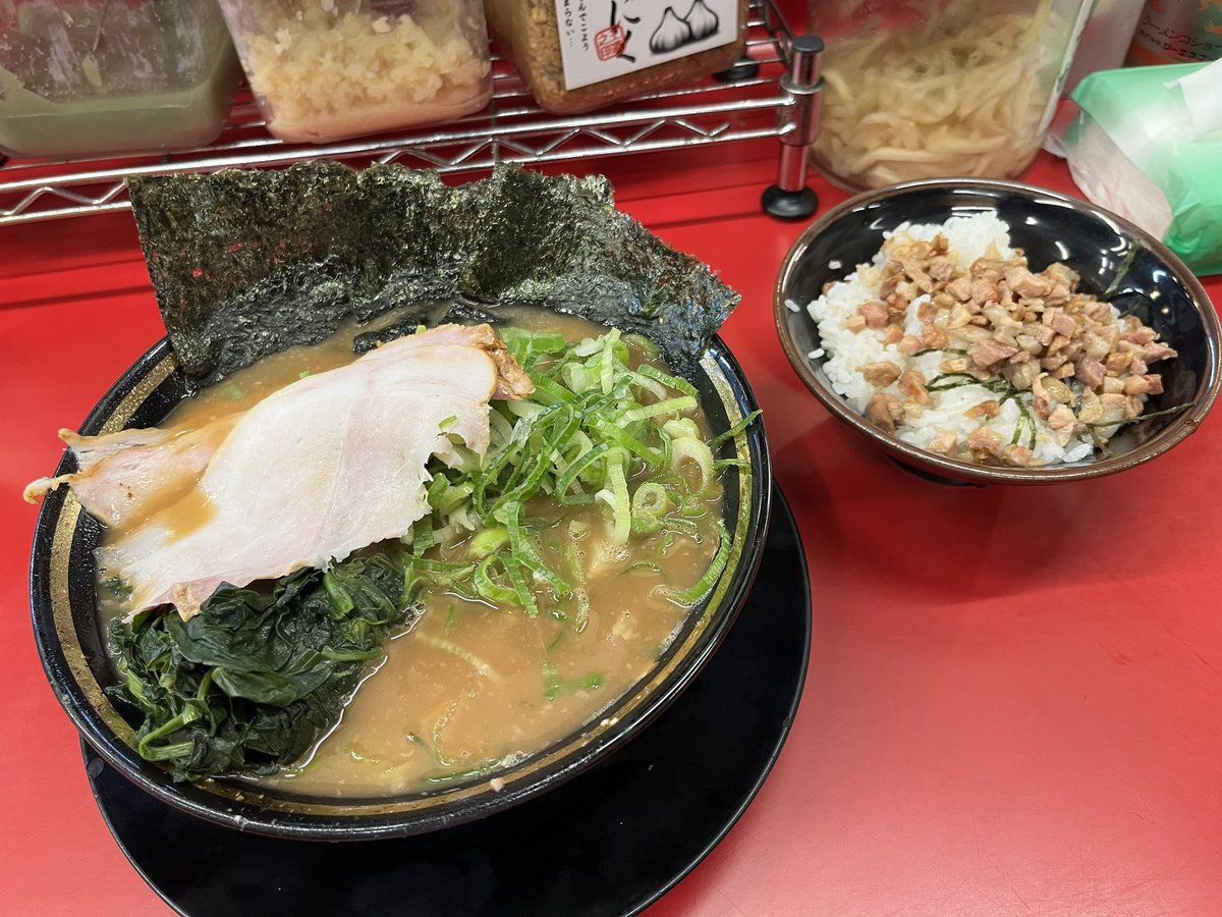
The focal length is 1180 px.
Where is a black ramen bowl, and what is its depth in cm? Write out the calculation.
Location: (367, 815)
Opposite edges: (43, 662), (739, 607)
Span in the image = sqrt((739 - 43)**2 + (662 - 607)**2) = 698 px
Physical span ~ 19.0 cm
Depth = focal length * physical span / span in the image = 1180 * 19.0 / 698 = 32.1 cm
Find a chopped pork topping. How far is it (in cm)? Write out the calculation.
Location: (1004, 348)
Opposite edges: (857, 310), (1161, 390)
Span in the image = sqrt((1161 - 857)**2 + (390 - 310)**2) = 314 px
Physical span ~ 11.0 cm
Depth = focal length * physical span / span in the image = 1180 * 11.0 / 314 = 41.3 cm
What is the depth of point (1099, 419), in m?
0.399
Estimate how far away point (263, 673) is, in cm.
31.9
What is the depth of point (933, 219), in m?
0.466
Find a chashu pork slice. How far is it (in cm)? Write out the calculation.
Location: (299, 469)
Opposite edges: (98, 560), (519, 369)
Span in the image = sqrt((519 - 98)**2 + (560 - 369)**2) = 462 px
Physical span ~ 13.8 cm
Depth = focal length * physical span / span in the image = 1180 * 13.8 / 462 = 35.2 cm
